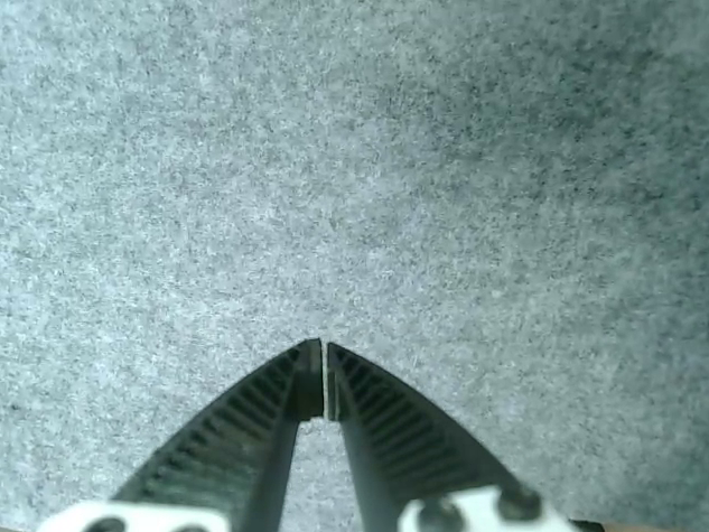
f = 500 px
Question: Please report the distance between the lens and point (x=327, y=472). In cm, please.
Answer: 24.6 cm.

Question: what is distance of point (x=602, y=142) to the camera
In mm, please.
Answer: 195 mm.

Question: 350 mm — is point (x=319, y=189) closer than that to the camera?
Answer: Yes.

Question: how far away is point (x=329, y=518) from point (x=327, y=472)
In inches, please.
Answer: 1.1 in.

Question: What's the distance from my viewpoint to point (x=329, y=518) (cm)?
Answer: 25.3 cm.

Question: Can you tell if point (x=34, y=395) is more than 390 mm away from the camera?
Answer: No.

